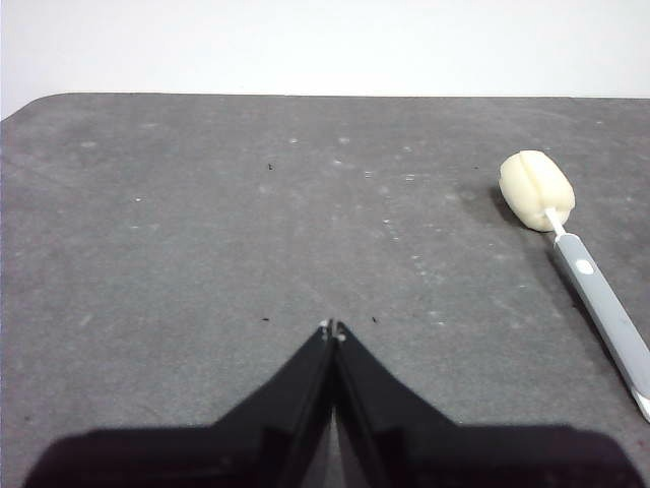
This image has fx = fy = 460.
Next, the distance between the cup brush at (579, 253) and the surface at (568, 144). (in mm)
313
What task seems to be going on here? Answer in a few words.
Possibly picking up a sponge-headed brush
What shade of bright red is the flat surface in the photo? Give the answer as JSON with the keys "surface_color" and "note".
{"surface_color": "dark grey", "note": "The surface is not red."}
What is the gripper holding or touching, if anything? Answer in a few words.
Nothing that can be seen
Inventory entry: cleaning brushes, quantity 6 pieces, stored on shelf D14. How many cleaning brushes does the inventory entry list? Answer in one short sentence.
The entry lists 6 pieces.
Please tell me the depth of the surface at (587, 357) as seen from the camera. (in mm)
291
